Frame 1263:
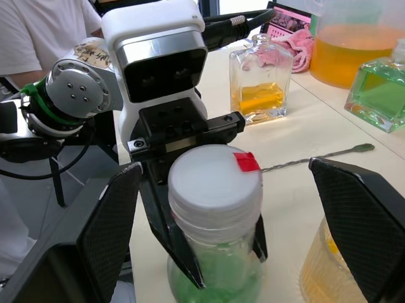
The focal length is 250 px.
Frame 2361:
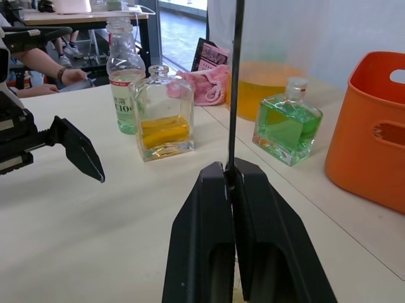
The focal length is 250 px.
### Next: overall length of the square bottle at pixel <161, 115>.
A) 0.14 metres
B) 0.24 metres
A)

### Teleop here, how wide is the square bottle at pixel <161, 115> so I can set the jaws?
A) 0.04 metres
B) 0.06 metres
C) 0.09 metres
C)

